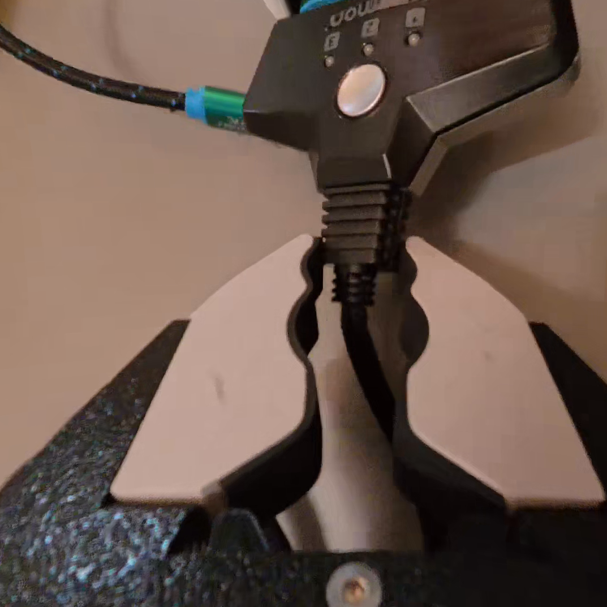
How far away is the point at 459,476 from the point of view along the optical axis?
0.07m

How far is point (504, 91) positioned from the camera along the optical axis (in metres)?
0.10

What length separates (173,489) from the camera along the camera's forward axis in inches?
2.65

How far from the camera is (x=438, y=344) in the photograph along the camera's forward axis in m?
0.09

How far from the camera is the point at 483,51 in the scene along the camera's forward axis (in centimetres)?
9.9

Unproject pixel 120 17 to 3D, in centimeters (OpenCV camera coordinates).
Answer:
(-9.0, -14.4, 23.3)

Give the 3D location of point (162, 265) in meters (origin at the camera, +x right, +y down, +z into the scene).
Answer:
(-0.058, -0.017, 0.200)

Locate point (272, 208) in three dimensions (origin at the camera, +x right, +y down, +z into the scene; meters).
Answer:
(-0.011, -0.039, 0.183)

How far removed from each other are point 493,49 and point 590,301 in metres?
0.08

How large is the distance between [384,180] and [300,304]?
0.04m

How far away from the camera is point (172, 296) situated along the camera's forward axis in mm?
195

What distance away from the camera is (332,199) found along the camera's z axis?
125 millimetres

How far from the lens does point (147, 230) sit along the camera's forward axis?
0.21m

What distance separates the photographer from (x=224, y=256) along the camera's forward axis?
0.19m
